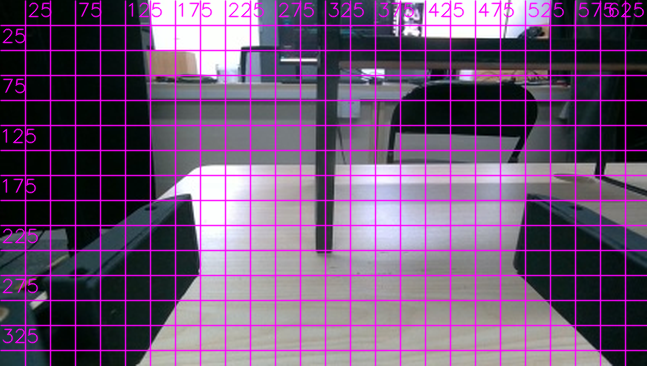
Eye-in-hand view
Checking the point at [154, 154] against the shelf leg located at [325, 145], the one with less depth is the shelf leg located at [325, 145].
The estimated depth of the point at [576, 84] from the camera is 51.1 inches.
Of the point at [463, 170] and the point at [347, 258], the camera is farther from the point at [463, 170].
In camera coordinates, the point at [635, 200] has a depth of 14.8 inches.
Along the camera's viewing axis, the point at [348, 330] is 7.5 inches out.
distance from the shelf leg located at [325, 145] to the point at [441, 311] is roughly 5.3 inches
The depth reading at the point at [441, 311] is 8.1 inches.
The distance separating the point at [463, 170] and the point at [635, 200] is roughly 7.6 inches.
